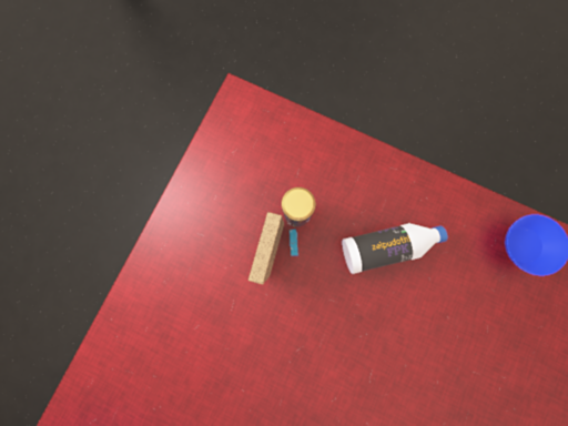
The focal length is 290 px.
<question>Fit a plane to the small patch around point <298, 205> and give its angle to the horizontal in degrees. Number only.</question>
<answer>0</answer>
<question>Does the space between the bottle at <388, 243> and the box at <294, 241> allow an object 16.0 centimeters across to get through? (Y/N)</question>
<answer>N</answer>
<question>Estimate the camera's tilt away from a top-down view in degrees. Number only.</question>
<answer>7</answer>
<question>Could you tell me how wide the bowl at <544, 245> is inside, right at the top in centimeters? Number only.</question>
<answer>10.8</answer>
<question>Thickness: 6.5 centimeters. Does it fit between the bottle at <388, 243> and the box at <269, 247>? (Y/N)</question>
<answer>Y</answer>
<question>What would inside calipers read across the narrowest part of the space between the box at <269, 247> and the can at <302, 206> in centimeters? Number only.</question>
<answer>0.6</answer>
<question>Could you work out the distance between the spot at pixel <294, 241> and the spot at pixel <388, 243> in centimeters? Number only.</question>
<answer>17.3</answer>
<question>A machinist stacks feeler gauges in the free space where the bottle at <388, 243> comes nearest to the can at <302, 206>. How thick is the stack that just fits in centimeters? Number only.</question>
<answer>7.4</answer>
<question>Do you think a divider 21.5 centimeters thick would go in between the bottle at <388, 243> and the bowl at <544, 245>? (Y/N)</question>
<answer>N</answer>
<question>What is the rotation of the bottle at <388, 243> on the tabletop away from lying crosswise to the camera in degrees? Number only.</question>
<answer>13</answer>
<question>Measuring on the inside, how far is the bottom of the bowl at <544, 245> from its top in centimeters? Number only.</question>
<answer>3.2</answer>
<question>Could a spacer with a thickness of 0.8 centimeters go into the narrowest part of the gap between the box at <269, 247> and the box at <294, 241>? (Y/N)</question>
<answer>Y</answer>
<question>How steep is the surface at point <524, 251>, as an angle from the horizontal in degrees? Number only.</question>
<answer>0</answer>
